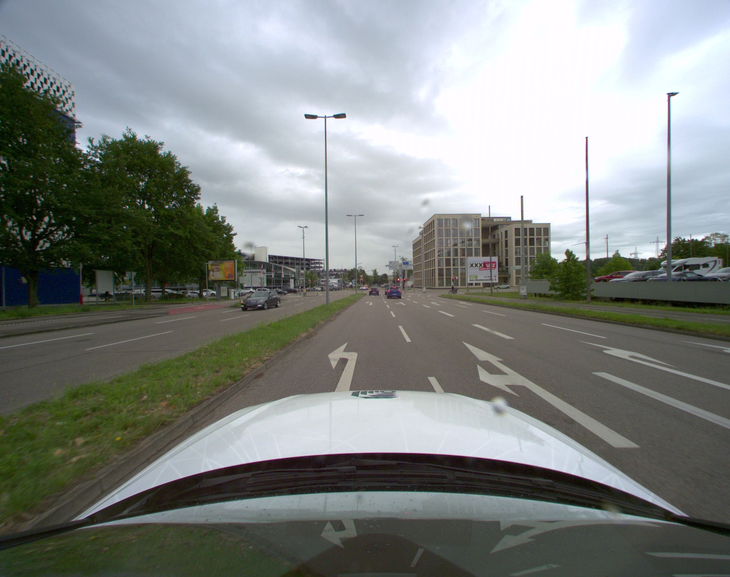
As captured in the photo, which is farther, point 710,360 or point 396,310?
point 396,310

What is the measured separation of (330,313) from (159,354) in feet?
26.4

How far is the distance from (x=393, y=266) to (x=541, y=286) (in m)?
29.1

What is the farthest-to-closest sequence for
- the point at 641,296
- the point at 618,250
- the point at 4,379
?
1. the point at 618,250
2. the point at 641,296
3. the point at 4,379

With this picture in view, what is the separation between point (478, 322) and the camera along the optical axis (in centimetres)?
1130

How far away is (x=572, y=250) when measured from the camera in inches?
869

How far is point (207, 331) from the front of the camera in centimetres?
978

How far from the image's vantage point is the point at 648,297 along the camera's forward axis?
20.1 m

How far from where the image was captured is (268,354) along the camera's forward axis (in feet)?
18.4

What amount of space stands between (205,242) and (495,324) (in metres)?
38.1

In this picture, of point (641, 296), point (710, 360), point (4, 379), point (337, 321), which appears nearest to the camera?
point (4, 379)

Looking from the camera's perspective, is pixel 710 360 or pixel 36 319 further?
pixel 36 319

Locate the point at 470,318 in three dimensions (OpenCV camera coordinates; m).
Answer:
(4.67, 1.44, 12.67)

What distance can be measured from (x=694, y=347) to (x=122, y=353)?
45.3ft

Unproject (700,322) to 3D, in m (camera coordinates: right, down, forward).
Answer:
(10.58, 1.13, 8.75)

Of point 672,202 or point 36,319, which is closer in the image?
point 36,319

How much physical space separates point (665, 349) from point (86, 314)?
2985cm

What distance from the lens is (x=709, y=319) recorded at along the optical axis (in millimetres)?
10055

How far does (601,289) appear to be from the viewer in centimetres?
2404

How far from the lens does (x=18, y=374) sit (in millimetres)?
4971

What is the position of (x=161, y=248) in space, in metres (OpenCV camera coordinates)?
(-28.85, -5.30, 37.74)

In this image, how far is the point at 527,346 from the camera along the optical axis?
6.73 metres

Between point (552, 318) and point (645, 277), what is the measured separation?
17.7 m
